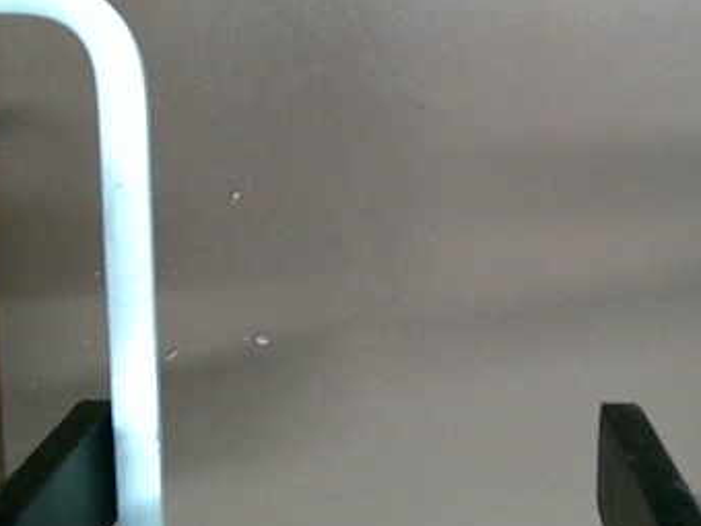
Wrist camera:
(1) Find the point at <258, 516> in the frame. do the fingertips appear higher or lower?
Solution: Higher.
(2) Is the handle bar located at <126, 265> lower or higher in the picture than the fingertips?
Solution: Higher.
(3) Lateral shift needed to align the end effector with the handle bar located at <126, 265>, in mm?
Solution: Left 34 mm.
